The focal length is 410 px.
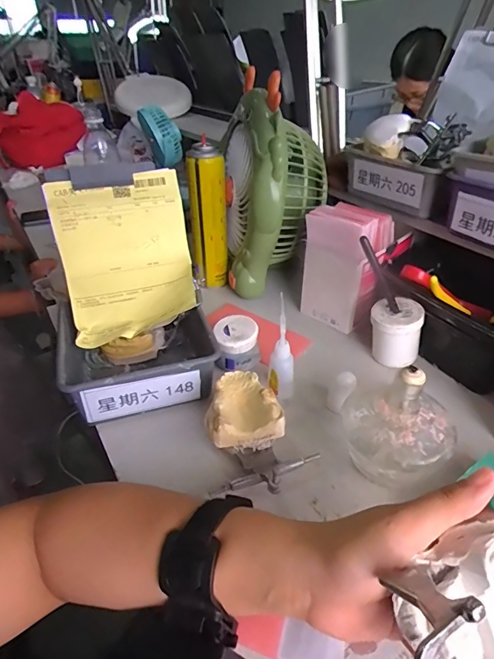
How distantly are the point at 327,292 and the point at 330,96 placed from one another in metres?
0.340

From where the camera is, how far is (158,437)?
40.9 centimetres

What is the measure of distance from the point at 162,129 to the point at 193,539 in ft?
3.610

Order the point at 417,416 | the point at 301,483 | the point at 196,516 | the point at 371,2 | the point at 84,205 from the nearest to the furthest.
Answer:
1. the point at 196,516
2. the point at 417,416
3. the point at 301,483
4. the point at 84,205
5. the point at 371,2

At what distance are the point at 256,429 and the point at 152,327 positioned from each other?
0.611 ft

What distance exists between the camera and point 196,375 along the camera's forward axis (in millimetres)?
422

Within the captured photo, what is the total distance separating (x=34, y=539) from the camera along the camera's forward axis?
290 millimetres

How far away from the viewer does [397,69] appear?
1411 millimetres

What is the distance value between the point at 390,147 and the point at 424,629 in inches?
19.89

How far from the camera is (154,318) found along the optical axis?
1.574ft

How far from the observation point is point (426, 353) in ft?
1.651

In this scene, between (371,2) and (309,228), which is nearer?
(309,228)

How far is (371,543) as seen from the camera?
0.210m

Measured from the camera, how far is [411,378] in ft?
1.068

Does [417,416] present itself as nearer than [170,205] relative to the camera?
Yes

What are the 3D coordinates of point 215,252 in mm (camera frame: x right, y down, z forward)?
(-48, -117, 630)

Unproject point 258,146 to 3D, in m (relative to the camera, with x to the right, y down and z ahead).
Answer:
(0.014, -0.232, 0.526)

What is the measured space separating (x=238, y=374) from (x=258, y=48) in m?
1.040

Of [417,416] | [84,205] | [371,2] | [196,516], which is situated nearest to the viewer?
[196,516]

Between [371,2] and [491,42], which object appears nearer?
[491,42]

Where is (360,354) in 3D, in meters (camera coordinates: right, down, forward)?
(0.149, 0.033, 0.543)

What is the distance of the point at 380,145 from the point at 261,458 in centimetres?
41.1

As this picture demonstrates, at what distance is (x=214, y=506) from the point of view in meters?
0.269
